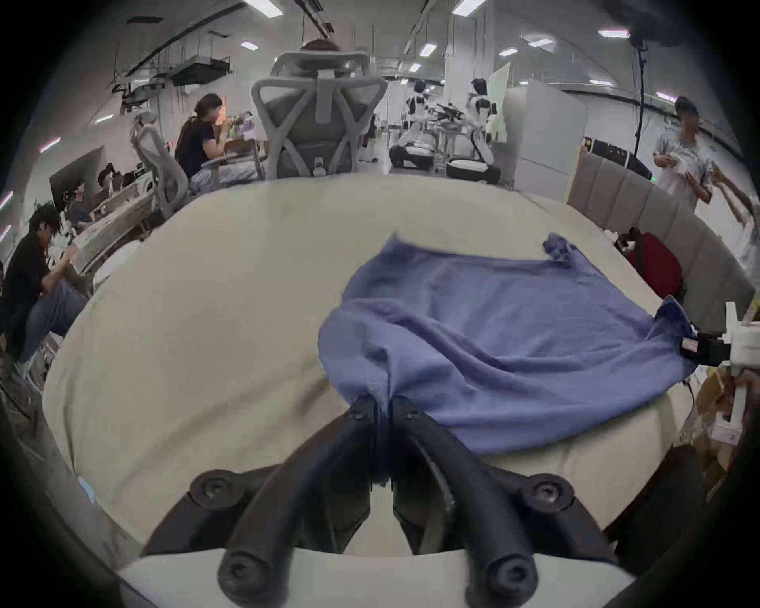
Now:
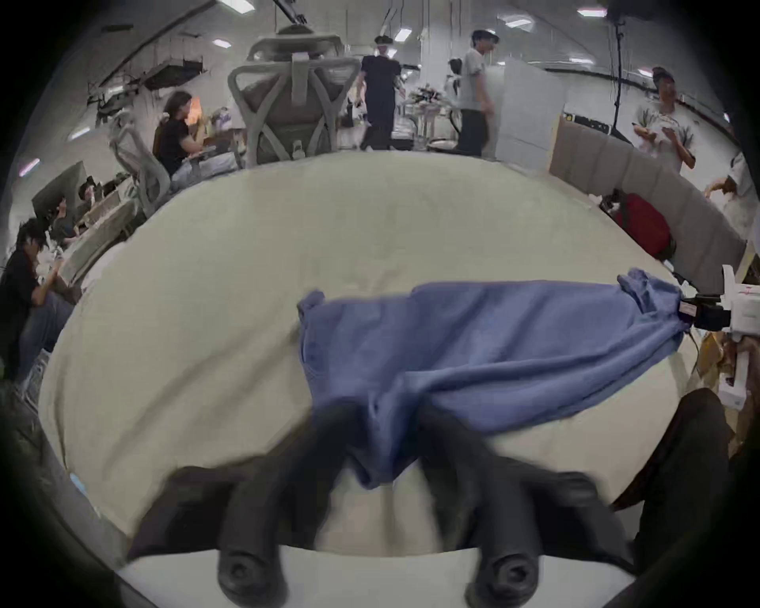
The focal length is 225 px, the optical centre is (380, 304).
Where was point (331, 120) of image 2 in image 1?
[354, 139]
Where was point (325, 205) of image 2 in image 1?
[344, 238]
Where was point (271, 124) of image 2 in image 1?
[293, 139]
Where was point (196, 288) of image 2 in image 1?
[214, 319]
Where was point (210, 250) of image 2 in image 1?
[227, 276]
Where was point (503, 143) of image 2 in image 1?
[523, 166]
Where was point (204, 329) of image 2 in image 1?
[223, 368]
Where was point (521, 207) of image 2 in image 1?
[538, 249]
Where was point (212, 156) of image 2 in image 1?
[232, 162]
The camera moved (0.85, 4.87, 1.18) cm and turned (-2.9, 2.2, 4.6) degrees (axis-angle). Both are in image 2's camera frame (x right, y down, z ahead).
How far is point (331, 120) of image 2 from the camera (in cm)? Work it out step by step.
Match in image 1: (354, 139)
Lens distortion: too large to triangulate
Depth: about 78.9 cm
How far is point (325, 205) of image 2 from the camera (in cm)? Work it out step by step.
Match in image 1: (344, 238)
Lens distortion: too large to triangulate
Depth: about 39.7 cm
